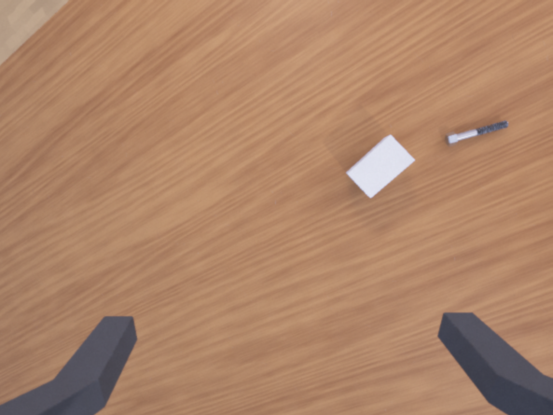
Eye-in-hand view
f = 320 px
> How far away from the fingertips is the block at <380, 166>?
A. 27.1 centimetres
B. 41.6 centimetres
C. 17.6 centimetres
A
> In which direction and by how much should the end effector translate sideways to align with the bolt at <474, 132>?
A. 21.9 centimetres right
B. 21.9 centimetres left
A
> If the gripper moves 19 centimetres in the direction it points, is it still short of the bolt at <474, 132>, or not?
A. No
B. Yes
B
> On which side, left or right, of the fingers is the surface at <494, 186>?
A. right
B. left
A
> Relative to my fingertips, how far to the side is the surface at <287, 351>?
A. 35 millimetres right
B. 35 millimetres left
A
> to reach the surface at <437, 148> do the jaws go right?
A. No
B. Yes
B
